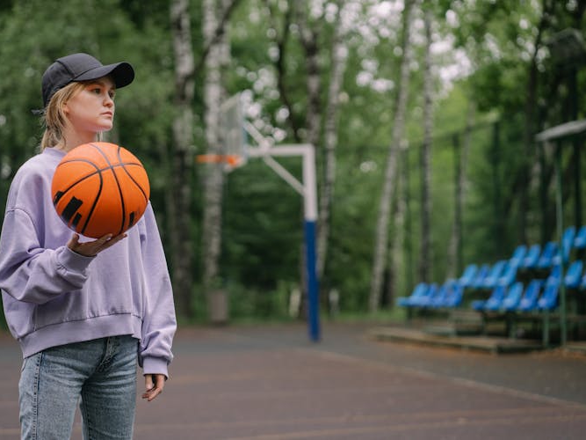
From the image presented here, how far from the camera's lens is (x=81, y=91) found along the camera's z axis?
293cm

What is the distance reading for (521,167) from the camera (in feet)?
60.9

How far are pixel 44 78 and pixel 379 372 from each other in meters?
8.54

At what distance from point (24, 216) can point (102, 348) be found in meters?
0.46

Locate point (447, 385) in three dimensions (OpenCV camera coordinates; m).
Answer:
(1.59, 1.69, 9.63)

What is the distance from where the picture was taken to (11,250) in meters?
2.74

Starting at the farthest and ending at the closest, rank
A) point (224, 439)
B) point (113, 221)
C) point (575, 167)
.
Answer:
1. point (575, 167)
2. point (224, 439)
3. point (113, 221)

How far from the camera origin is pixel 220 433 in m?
6.89

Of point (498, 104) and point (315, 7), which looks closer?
point (498, 104)

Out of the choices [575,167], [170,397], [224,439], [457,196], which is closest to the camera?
[224,439]

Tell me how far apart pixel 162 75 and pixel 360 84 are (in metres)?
16.9

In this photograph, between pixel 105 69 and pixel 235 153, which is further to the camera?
pixel 235 153

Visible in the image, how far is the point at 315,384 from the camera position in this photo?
10.0 m

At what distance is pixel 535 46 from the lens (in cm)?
1778

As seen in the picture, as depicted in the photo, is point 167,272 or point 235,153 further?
point 235,153

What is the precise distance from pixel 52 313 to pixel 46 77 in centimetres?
77

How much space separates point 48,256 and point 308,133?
2057cm

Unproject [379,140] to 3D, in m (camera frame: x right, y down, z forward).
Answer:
(3.82, -3.53, 41.63)

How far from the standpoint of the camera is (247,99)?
36048 mm

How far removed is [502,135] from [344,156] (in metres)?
17.2

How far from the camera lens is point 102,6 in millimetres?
22476

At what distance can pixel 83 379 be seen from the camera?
2.82 m

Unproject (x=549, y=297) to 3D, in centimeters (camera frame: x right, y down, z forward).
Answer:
(340, 103, 1244)
